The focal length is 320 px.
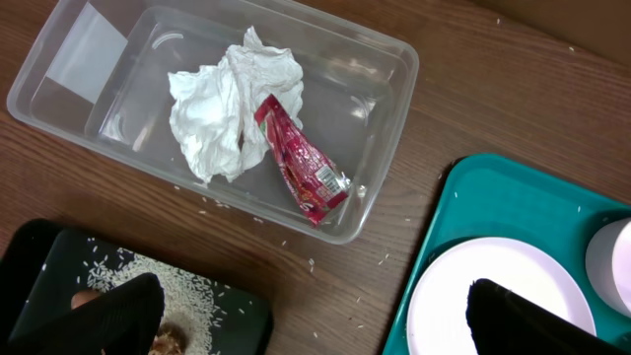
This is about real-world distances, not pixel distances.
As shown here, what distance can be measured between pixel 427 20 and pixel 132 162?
39.2 centimetres

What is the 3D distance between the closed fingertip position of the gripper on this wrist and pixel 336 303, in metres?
0.269

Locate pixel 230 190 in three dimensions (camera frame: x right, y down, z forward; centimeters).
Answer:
(-9.7, 1.3, 35.9)

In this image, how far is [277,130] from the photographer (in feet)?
1.099

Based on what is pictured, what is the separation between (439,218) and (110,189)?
371 mm

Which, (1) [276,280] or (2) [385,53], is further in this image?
(1) [276,280]

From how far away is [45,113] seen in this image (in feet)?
1.001

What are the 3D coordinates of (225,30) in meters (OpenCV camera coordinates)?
(-0.111, -0.180, 0.385)

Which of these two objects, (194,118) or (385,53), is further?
(194,118)

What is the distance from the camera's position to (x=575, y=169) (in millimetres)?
371

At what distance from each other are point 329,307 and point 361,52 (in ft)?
0.868

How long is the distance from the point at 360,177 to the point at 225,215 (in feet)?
0.516

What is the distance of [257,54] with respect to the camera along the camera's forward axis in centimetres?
34.7

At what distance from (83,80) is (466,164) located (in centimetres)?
41.8

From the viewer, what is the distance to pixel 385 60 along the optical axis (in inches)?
12.04

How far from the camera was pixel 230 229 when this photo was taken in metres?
0.356

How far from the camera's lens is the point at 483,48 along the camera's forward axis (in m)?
0.397

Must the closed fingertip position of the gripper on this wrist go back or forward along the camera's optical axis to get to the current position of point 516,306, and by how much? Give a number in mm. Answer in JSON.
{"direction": "back", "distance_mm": 20}

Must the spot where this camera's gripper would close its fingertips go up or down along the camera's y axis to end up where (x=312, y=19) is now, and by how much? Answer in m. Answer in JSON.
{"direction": "up", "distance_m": 0.180}

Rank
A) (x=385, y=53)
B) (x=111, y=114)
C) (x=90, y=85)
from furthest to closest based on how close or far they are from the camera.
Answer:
(x=111, y=114)
(x=90, y=85)
(x=385, y=53)

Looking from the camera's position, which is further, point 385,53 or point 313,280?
point 313,280

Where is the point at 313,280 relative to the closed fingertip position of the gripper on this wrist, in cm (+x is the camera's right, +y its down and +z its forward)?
(-0.4, 7.7, 25.3)

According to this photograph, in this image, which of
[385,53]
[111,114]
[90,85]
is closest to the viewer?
[385,53]

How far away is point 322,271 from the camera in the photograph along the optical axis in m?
0.349

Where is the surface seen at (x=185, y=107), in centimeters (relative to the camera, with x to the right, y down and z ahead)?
(-14.6, -7.9, 35.5)

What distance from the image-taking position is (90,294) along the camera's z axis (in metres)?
0.331

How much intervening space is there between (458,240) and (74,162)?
0.448 meters
